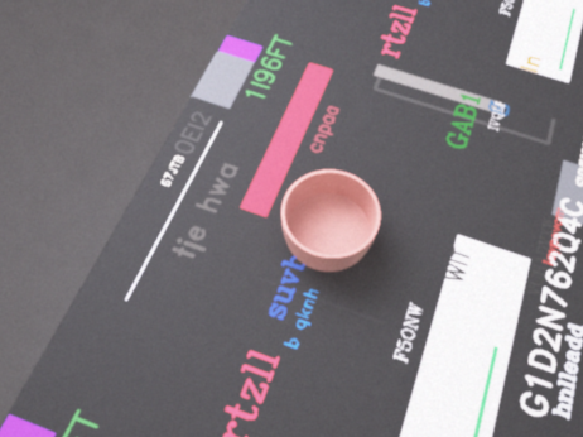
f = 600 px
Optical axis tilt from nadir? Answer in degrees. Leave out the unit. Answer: 27
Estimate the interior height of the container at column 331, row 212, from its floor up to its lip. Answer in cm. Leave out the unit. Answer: 2.0
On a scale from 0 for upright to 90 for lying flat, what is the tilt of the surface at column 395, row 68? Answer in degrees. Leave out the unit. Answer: 90
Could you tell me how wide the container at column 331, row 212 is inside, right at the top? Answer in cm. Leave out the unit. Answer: 4.8
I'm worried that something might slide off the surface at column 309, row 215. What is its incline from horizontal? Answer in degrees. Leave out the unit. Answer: 0
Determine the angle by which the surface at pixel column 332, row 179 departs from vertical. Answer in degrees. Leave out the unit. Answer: 3
